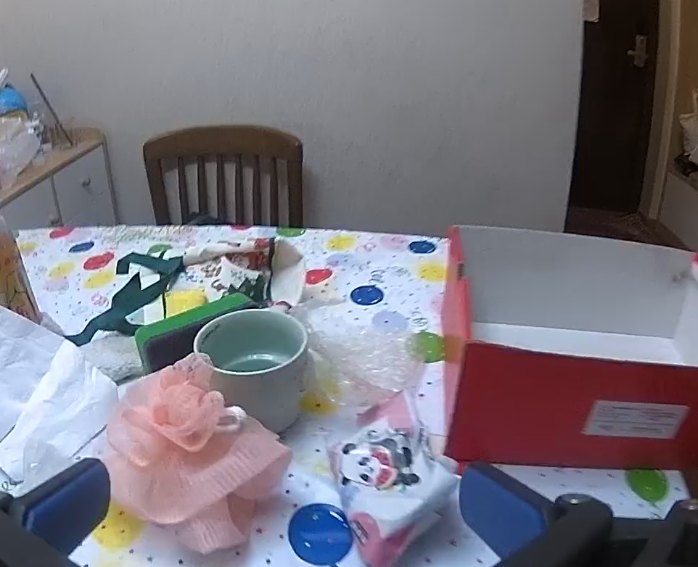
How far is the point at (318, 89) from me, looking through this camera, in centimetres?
approx. 132.6 centimetres
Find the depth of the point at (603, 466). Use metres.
approx. 0.378 metres
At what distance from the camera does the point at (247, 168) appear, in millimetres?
approx. 1410 millimetres
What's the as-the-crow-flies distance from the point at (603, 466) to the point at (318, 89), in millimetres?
approx. 1175 millimetres
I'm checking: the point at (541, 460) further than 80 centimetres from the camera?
no
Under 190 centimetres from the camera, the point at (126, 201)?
yes
